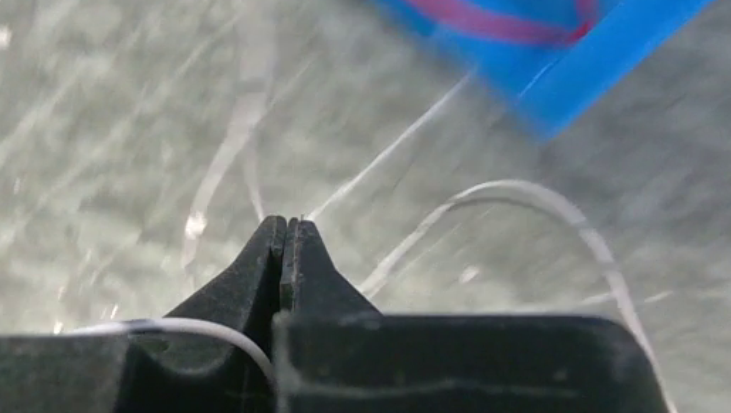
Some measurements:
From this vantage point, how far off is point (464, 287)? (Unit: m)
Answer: Around 0.212 meters.
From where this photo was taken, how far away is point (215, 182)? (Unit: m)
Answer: Around 0.221 meters.
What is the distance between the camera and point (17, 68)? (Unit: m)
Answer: Around 0.230 meters.
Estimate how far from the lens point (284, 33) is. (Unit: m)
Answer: Around 0.218 meters.
